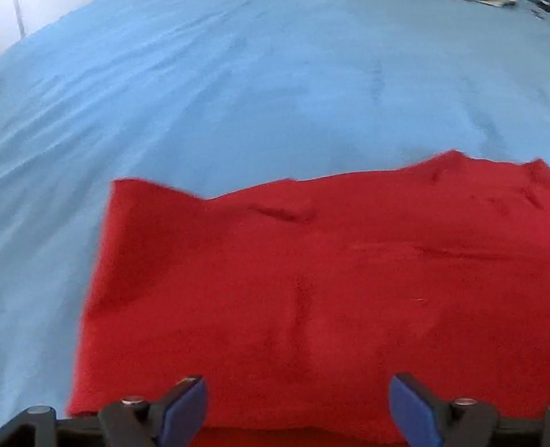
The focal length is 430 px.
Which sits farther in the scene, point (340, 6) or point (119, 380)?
point (340, 6)

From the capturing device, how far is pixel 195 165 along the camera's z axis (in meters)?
0.326

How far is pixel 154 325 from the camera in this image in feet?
0.675

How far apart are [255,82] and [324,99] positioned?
7.7cm

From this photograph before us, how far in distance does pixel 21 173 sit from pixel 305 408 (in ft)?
1.004

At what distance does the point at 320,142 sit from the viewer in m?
0.352

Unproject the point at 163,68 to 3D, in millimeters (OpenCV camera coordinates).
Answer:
(-130, -183, 467)

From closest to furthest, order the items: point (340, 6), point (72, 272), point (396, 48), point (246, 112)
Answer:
point (72, 272), point (246, 112), point (396, 48), point (340, 6)

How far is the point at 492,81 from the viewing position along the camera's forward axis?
1.567ft

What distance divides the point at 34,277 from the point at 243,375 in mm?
158

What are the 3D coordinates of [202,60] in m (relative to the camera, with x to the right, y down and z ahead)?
(-0.086, -0.194, 0.481)

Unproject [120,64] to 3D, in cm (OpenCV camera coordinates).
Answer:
(-18.9, -20.1, 48.3)

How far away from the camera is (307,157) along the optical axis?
13.17 inches

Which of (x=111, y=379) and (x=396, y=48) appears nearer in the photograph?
(x=111, y=379)

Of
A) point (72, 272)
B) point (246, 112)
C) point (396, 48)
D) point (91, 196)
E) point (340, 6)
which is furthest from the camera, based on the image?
point (340, 6)

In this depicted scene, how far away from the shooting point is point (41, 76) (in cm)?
47.3

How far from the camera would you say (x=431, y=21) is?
2.142 ft

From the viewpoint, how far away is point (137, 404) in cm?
9.6

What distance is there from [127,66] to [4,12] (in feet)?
1.635

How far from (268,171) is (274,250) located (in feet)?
0.304

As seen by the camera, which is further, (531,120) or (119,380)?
(531,120)

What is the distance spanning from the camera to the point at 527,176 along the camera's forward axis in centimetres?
32.1

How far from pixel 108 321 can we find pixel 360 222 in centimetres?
16.4
